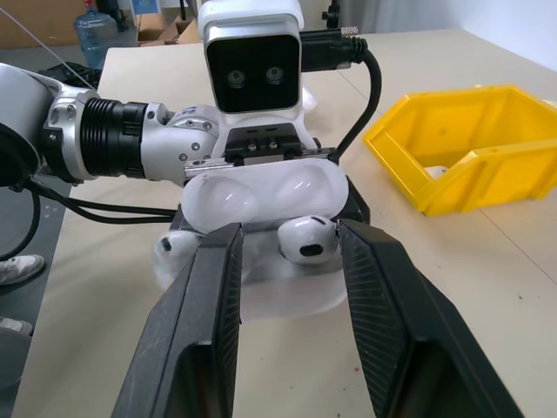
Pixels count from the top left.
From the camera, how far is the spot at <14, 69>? ~222mm
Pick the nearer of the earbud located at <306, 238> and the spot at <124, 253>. The earbud located at <306, 238>
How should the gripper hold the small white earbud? Gently, with a light grip.
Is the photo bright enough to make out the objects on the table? Yes, the scene is well lit and the objects on the table are easy to see.
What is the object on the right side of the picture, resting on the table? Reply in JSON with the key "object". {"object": "yellow plastic bin"}
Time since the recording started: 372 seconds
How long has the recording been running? 372 seconds
